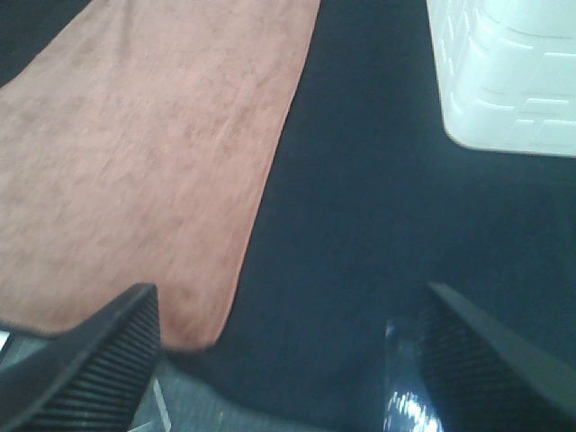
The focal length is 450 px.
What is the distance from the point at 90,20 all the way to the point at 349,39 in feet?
1.092

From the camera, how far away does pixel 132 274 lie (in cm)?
38.0

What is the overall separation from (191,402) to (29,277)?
173 mm

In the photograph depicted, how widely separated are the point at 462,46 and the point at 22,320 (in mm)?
450

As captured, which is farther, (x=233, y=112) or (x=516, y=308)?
(x=233, y=112)

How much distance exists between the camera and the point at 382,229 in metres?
0.409

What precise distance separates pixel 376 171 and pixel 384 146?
0.036m

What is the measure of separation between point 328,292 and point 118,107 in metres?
0.305

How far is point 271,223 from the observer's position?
16.20 inches

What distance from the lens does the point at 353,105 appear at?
0.502 meters

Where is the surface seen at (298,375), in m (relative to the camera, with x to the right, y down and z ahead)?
(0.008, 0.130, 0.337)

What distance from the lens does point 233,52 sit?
551 millimetres

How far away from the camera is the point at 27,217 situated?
0.411 metres

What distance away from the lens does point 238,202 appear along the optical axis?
424 millimetres

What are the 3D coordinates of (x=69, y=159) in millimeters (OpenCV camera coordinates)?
(-216, -40, 449)

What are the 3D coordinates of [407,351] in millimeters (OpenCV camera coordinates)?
(91, 116, 348)

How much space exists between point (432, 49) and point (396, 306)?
34.5cm

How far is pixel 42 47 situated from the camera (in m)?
0.551

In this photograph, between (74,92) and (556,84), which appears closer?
(556,84)

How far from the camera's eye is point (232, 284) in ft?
1.233

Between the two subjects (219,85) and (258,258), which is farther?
(219,85)
